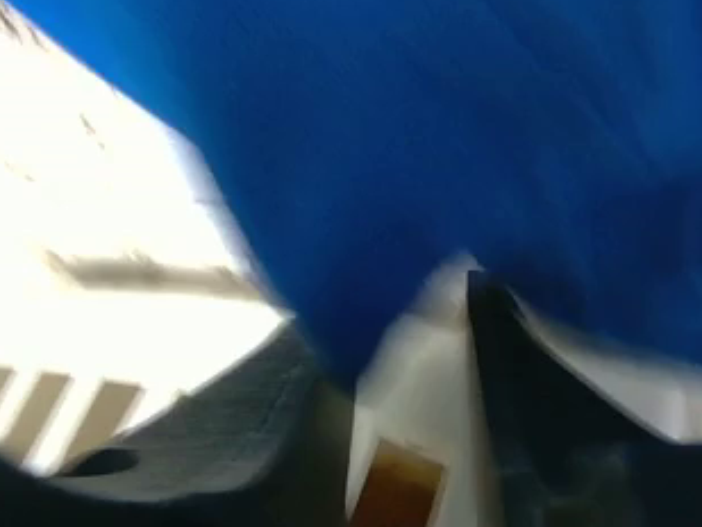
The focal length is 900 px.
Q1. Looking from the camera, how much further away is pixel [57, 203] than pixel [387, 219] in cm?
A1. 8.7 centimeters.

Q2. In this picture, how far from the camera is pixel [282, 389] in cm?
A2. 10.1 centimeters.

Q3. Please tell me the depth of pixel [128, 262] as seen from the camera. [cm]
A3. 21.9 centimeters.

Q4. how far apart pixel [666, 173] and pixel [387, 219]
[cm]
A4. 3.4 centimeters.

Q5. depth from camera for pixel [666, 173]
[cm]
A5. 9.8 centimeters.

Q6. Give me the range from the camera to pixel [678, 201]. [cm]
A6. 10.0 centimeters.

